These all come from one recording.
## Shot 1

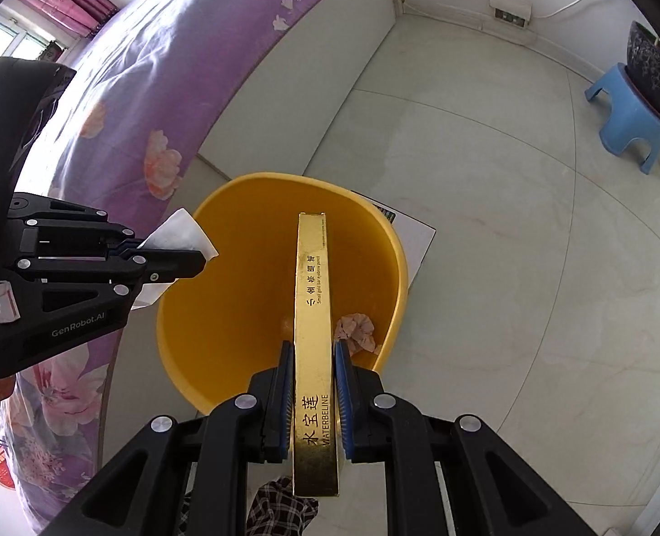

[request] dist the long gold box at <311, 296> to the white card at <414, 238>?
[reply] 13.3 in
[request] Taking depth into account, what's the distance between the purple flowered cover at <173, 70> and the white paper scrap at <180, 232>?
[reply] 9.2 in
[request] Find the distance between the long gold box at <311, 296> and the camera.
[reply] 5.3 in
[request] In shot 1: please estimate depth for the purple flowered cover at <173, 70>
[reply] 8.5 in
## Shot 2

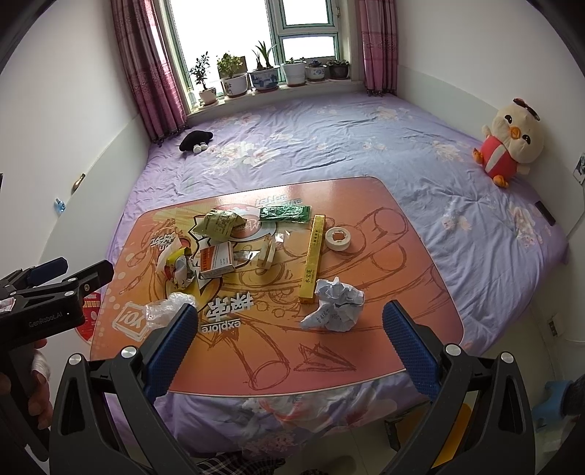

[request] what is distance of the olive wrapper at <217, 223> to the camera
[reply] 13.3 in
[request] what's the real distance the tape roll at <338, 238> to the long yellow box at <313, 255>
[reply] 2.3 in
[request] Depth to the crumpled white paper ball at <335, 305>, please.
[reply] 9.2 in
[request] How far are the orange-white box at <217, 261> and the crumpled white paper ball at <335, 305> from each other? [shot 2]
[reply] 7.1 in
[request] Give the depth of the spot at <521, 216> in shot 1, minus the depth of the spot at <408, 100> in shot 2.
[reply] -37.8 in
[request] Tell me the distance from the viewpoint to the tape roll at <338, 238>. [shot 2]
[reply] 13.6 in
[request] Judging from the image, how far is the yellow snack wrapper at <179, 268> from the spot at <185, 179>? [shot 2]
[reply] 35.7 in
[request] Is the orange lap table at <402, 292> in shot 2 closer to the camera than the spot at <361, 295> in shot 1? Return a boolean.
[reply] true
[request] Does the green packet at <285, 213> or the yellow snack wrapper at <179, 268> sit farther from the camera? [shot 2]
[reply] the green packet
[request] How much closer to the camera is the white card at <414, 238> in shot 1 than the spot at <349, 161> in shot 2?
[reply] 20.3 in
